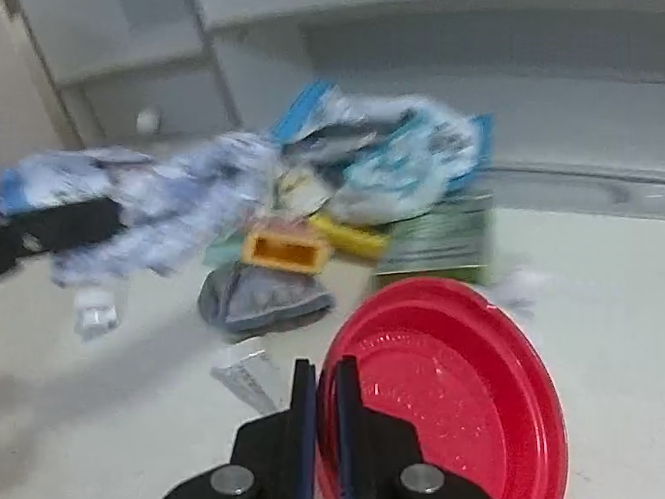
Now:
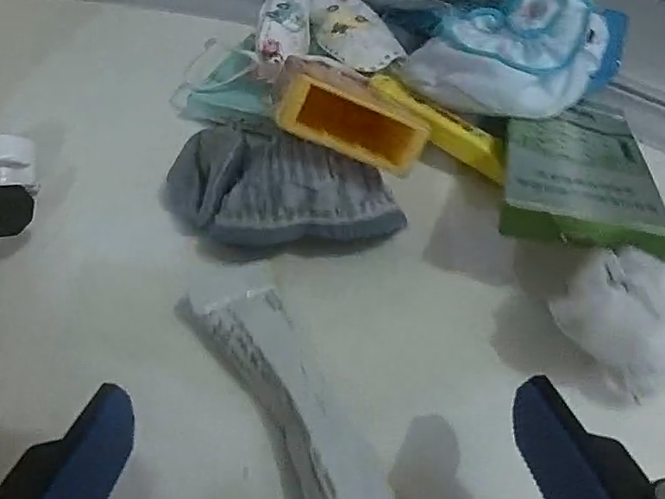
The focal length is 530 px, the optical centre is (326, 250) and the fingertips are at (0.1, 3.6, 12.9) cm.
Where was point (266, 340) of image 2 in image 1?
[261, 378]
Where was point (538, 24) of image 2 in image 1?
[401, 156]
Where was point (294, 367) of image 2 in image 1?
[273, 385]
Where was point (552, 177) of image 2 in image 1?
[408, 253]
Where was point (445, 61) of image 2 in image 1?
[347, 198]
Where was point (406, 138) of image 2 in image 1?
[315, 254]
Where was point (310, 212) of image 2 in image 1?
[275, 305]
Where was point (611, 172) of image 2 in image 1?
[455, 238]
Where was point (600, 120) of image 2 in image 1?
[465, 204]
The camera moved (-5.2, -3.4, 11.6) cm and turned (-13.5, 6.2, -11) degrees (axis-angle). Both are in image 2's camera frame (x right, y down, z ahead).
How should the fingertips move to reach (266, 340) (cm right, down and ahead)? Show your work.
Same point in image 1: (261, 378)
Lens distortion: small
With the camera's turn undone = (261, 378) rotated by (13.5, -6.2, 11) degrees = (193, 233)
Shift in y = 233 - 340 = -107 px
Pixels from centre = 233 - 250 = -17 px
Depth = (focal length × move down - pixels from centre × move ahead) / shift = (530 × (-3.4) - (-17) × 11.6) / (-107) = (-1802 - (-197.2)) / (-107) = -1604.8 / (-107) = 15.0 cm
Right of the camera = (x - centre x) × depth / focal length = (266 - 326) × 15.0 / 530 = -1.7 cm
Down from the camera = (y - centre y) × depth / focal length = (340 - 250) × 15.0 / 530 = 2.5 cm
From the fingertips = (right, down, depth) - fingertips = (-1.7, 2.5, 15.0) - (0.1, 3.6, 12.9) = (-1.8, -1.1, 2.1) cm
Between the fingers? no
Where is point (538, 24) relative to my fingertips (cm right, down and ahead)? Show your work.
Same point in image 1: (401, 156)
Lens distortion: too large to triangulate
Depth ≈ 17.4 cm
Right of the camera ≈ 7.9 cm
Down from the camera ≈ -8.4 cm
From the fingertips = (right, down, depth) - fingertips = (7.9, -8.4, 17.4) - (0.1, 3.6, 12.9) = (7.8, -12.0, 4.5) cm
Between the fingers? no
